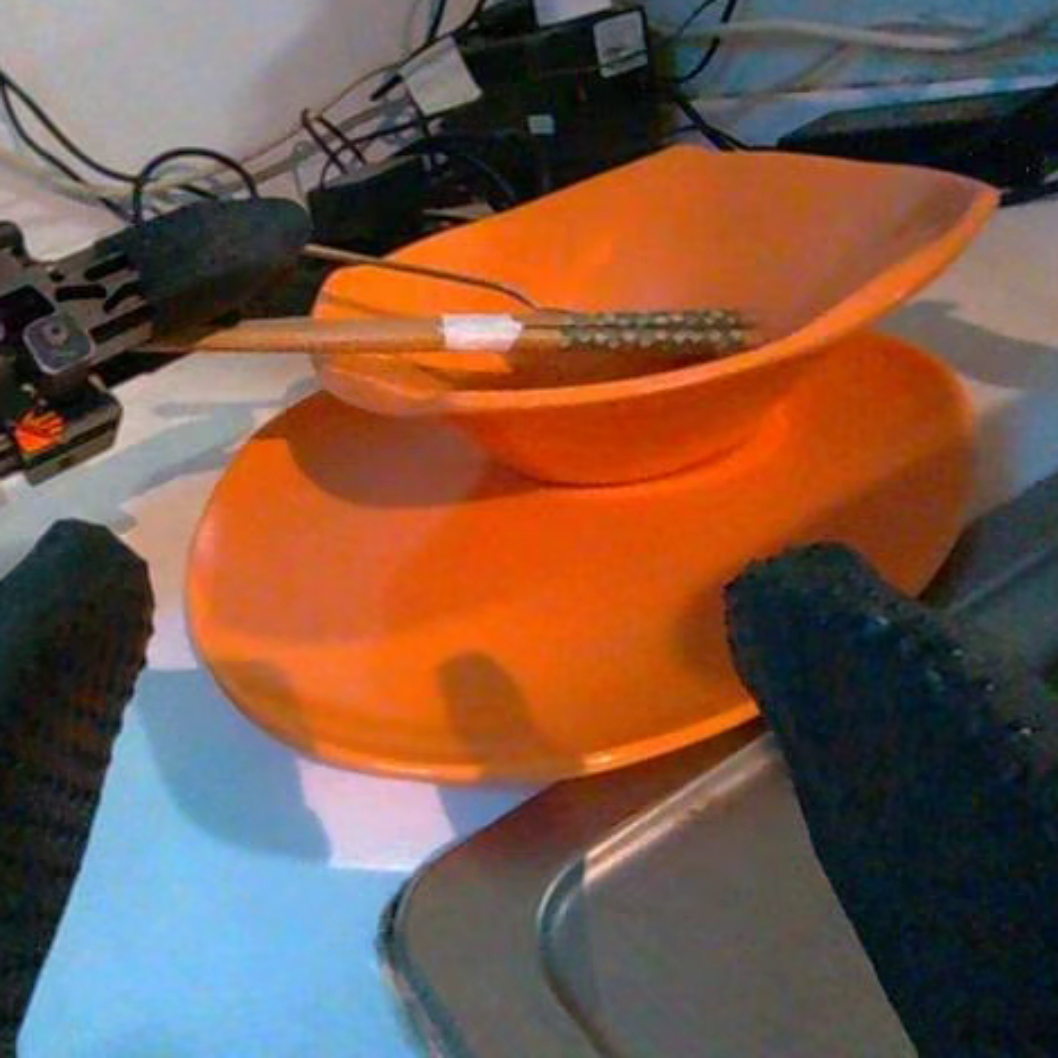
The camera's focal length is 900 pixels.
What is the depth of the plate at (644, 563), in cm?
22.6
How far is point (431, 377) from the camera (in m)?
0.27
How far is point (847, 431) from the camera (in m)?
0.26
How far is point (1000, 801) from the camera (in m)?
0.06
